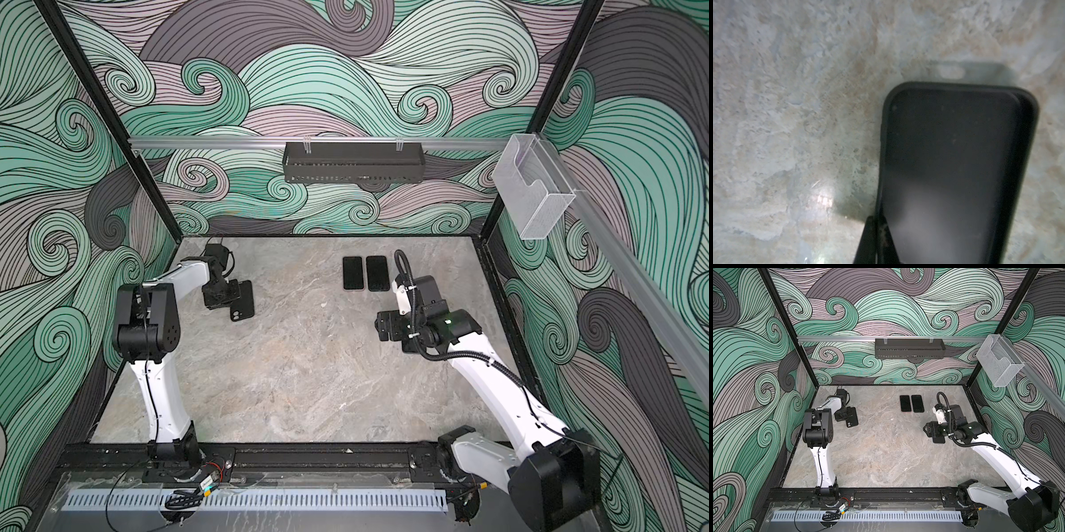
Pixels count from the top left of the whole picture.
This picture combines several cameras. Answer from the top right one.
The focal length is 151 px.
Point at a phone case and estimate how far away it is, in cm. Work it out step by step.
Location: (954, 173)
Opposite edges: (879, 166), (1019, 194)
Apparent size = √((1019 - 879)² + (194 - 166)²) = 143 px
Real size ≈ 9.0 cm
Distance = focal length × real size / apparent size = 151 × 9.0 / 143 = 9.5 cm
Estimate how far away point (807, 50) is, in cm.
7.5
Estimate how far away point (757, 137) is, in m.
0.084
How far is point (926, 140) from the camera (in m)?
0.087
